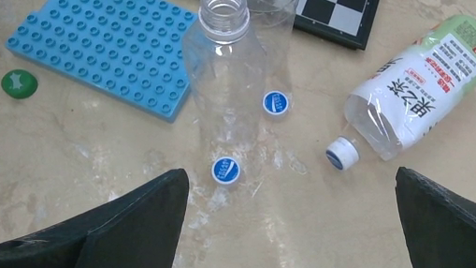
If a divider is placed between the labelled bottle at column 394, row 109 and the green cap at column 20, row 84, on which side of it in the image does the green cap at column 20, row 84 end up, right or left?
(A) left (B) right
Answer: A
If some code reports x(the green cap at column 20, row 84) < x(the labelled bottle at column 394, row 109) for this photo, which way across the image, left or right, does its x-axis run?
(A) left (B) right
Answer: B
